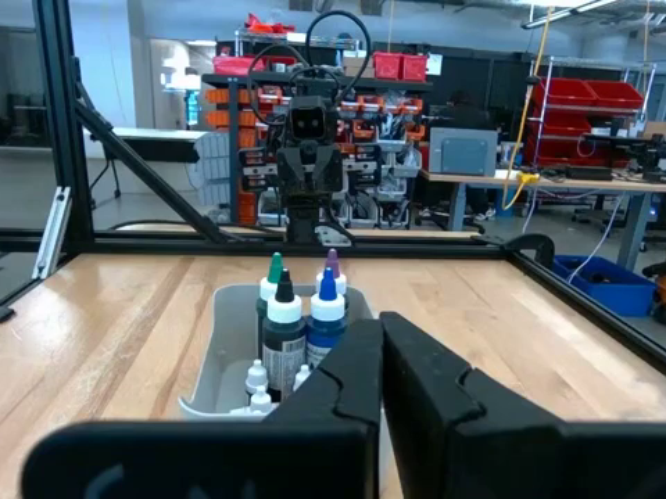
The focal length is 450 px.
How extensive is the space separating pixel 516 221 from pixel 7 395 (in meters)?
3.857

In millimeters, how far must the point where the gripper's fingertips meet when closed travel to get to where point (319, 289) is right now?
244

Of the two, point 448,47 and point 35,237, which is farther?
point 448,47

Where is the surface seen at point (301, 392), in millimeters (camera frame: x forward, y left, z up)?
(66, 5, -21)

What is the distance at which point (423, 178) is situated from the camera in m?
2.519

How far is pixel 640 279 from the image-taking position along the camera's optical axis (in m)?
2.466

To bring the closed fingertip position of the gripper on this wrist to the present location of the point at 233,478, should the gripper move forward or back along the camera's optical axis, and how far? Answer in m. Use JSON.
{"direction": "back", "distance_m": 0.073}

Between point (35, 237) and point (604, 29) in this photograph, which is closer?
point (35, 237)

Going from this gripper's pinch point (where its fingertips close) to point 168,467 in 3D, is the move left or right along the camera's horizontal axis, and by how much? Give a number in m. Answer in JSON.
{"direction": "left", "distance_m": 0.024}

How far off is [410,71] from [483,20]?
2.848 metres

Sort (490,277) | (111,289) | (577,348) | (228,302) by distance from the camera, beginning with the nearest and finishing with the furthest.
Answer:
(228,302), (577,348), (111,289), (490,277)

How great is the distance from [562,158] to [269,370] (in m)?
4.216

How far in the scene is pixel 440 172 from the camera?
2.390 metres

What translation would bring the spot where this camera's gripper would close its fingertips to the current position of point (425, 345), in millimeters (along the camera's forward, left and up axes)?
(-25, -6, 1)

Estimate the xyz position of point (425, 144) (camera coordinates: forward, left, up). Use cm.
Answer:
(239.8, -49.3, 55.9)

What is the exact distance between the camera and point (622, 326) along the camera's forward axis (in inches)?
20.71

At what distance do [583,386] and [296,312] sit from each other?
29.5 cm

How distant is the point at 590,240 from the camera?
11.485ft

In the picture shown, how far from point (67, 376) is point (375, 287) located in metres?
0.389

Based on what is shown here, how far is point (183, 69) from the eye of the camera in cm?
418.2

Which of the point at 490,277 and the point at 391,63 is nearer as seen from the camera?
the point at 490,277

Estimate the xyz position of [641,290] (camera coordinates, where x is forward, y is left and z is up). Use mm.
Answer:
(2367, -1650, -219)

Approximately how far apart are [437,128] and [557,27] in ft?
10.455

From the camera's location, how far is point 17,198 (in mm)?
3264

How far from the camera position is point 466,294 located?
24.86 inches

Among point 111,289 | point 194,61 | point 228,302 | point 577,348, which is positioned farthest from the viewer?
point 194,61

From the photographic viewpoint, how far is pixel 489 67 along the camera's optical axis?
14.075ft
